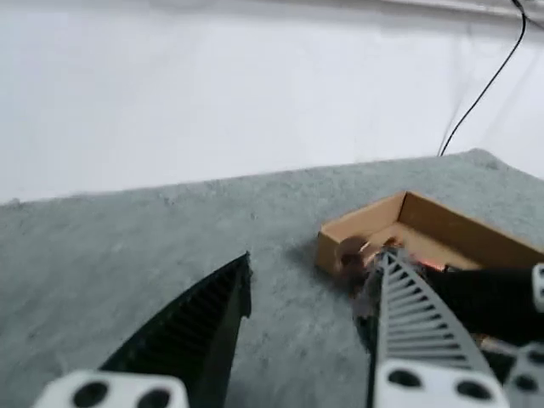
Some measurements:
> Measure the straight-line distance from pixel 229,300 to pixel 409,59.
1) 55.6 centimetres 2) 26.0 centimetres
1
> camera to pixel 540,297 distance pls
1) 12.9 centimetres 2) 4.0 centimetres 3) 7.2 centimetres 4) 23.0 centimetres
1
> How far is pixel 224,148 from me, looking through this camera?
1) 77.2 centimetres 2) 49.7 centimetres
2
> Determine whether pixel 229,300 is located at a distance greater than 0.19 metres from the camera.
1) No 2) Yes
1
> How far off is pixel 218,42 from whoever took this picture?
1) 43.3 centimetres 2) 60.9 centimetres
1
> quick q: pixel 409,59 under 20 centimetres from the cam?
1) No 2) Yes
1
